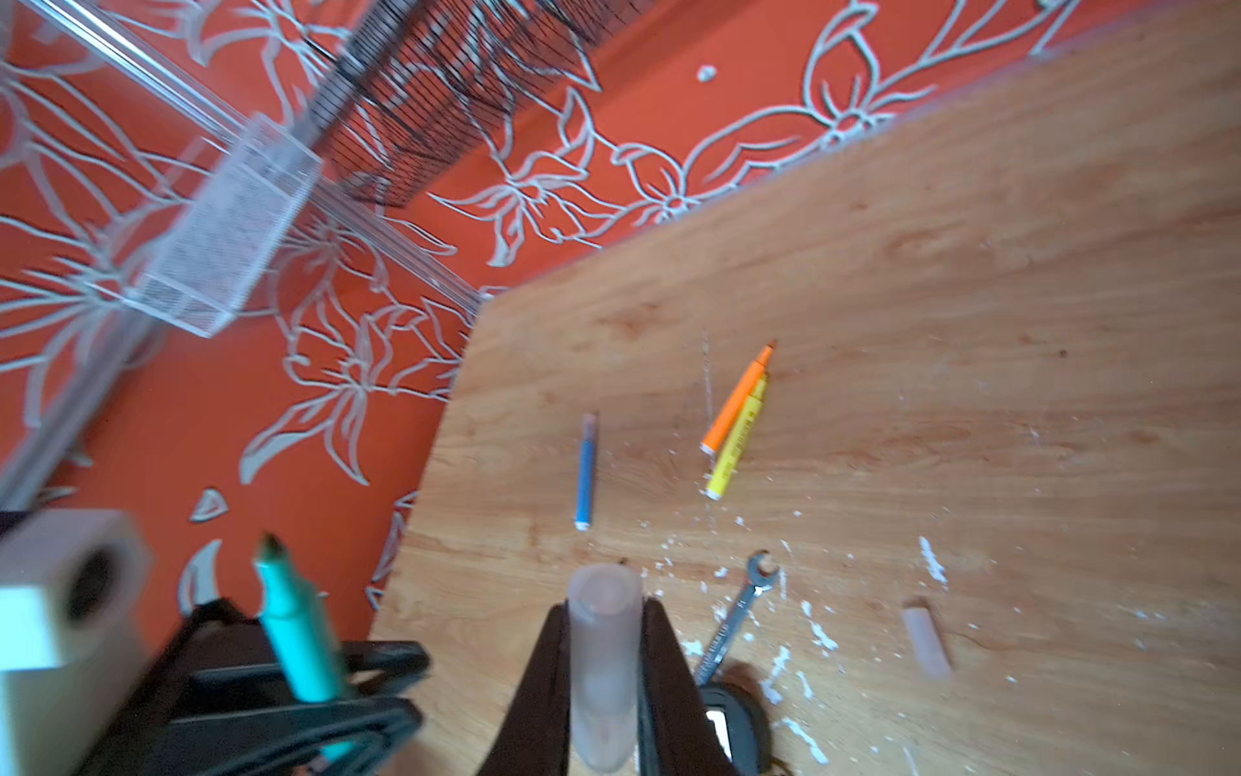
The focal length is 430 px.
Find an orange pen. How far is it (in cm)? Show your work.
Pixel: (713, 440)
Endpoints: (706, 452), (772, 340)
Size in pixels = √((772 - 706)² + (452 - 340)²) = 130 px
True size ≈ 12.5 cm
Depth = focal length × true size / size in pixels = 430 × 12.5 / 130 = 41.3 cm
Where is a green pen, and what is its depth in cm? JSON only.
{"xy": [295, 621], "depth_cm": 13.9}
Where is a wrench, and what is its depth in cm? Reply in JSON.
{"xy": [760, 580], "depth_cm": 35.6}
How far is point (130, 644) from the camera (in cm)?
15.8
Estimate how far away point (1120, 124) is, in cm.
33.5
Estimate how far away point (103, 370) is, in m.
0.523
